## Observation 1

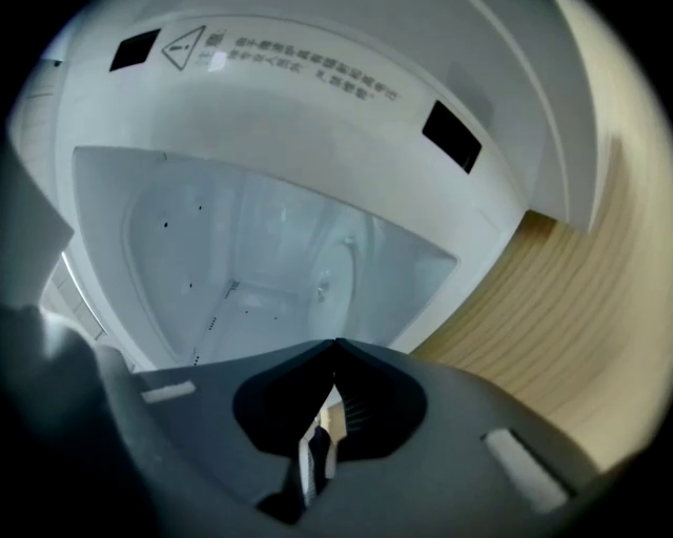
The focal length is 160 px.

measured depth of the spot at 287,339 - 29.3 cm
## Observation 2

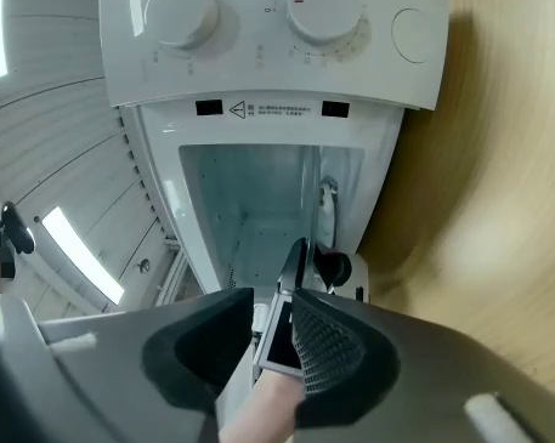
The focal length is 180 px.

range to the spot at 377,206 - 21.4 cm
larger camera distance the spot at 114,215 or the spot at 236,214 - The spot at 114,215
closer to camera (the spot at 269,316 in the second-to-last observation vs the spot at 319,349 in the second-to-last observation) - The spot at 319,349 in the second-to-last observation
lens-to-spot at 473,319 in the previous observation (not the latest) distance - 7.8 cm
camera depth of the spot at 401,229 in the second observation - 16.8 cm
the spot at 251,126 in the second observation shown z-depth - 13.2 cm
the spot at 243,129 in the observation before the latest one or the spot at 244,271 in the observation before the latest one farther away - The spot at 244,271 in the observation before the latest one
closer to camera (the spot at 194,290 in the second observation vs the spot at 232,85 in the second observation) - The spot at 232,85 in the second observation
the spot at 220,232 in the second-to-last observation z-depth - 23.0 cm
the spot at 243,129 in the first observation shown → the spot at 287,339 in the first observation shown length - 33.0 cm
